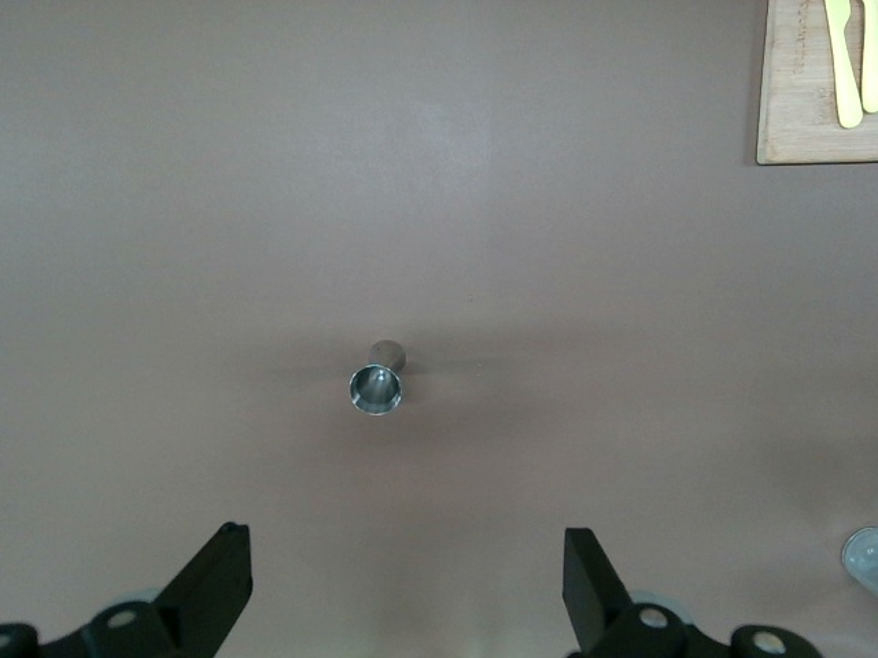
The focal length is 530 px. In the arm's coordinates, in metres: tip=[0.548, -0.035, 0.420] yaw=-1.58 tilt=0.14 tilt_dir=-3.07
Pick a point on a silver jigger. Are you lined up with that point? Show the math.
Silver jigger: pixel (376, 390)
Spot straight below the gripper: (429, 301)
Error right in the picture ≈ -0.050 m
Error up in the picture ≈ -0.066 m
Picture right, in the arm's axes = (cos(yaw), sin(yaw)) = (cos(-1.58), sin(-1.58)) = (-0.009, -1.000)
Picture up, in the arm's axes = (-sin(yaw), cos(yaw)) = (1.000, -0.009)
Move = error right · picture right + error up · picture up = -0.050 · (-0.009, -1.000) + (-0.066) · (1.000, -0.009) = (-0.066, 0.051) m
Goal = tip + move = (0.548, -0.035) + (-0.066, 0.051) = (0.482, 0.016) m
Length of the move = √((-0.066)² + 0.051²) = 0.083 m
Lined up (within 0.02 m)? 0.083 ≥ 0.02, so no
